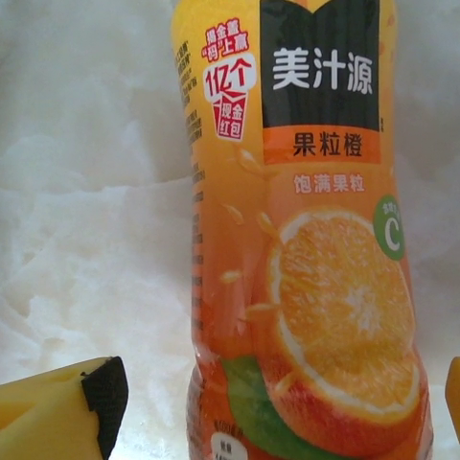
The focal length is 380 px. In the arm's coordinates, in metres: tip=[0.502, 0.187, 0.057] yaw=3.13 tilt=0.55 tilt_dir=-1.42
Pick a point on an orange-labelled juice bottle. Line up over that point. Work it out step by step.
Orange-labelled juice bottle: at (303, 259)
Where the gripper would land: (286, 376)
Error right in the picture ≈ 0.005 m
Error up in the picture ≈ 0.029 m
Picture right, in the arm's axes = (cos(yaw), sin(yaw)) = (cos(3.13), sin(3.13)) = (-1.000, 0.012)
Picture up, in the arm's axes = (-sin(yaw), cos(yaw)) = (-0.012, -1.000)
Move = error right × picture right + error up × picture up = 0.005 × (-1.000, 0.012) + 0.029 × (-0.012, -1.000) = (-0.005, -0.029) m
Target = tip + move = (0.502, 0.187) + (-0.005, -0.029) = (0.497, 0.158) m
Distance to move = √((-0.005)² + (-0.029)²) = 0.029 m
Lined up before the move (within 0.02 m)? 0.029 ≥ 0.02, so no
